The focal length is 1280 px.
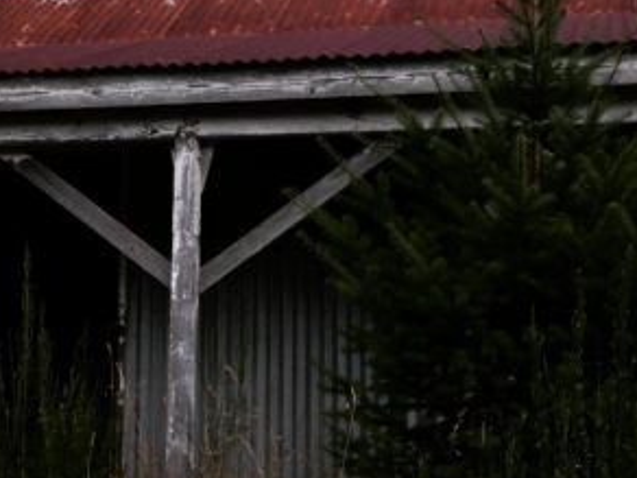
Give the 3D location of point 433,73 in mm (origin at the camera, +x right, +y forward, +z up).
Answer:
(539, 6172, 787)

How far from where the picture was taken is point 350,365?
7.91 meters

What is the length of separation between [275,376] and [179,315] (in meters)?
1.81

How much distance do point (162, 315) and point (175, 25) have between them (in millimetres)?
2640

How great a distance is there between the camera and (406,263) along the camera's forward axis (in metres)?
4.81

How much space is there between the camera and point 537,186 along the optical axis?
451 centimetres

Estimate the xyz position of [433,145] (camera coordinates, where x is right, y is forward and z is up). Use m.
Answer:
(0.43, 4.92, 0.35)

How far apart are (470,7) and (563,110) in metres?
4.52

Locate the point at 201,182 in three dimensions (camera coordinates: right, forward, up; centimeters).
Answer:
(-61, 666, 30)

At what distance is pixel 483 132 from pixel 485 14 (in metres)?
4.31

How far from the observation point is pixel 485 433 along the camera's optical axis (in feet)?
14.5

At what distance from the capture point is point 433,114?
6288 mm

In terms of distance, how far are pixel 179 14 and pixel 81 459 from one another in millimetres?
5872

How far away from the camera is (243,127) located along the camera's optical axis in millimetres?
6552

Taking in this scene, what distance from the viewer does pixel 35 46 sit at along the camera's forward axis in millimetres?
9448

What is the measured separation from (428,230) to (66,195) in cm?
259

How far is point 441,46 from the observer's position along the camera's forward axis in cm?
621

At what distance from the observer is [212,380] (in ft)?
26.9
